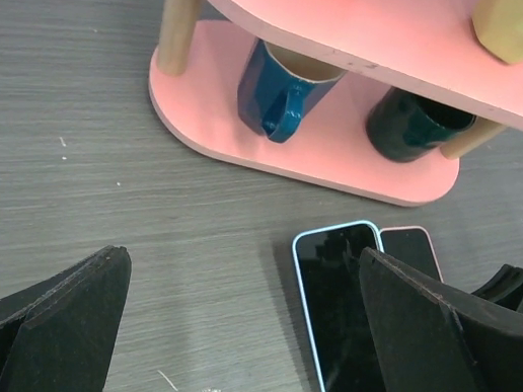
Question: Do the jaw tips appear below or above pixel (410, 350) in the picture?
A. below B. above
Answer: B. above

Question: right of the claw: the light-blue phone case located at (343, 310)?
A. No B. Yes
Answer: B. Yes

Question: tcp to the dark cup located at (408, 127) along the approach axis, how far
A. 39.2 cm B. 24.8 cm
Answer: B. 24.8 cm

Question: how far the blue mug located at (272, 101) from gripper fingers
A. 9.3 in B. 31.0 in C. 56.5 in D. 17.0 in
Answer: A. 9.3 in

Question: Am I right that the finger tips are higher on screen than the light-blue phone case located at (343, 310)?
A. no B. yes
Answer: B. yes

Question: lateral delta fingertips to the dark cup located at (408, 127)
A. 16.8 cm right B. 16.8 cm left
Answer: A. 16.8 cm right

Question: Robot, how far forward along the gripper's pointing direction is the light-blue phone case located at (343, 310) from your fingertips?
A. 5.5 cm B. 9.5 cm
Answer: B. 9.5 cm

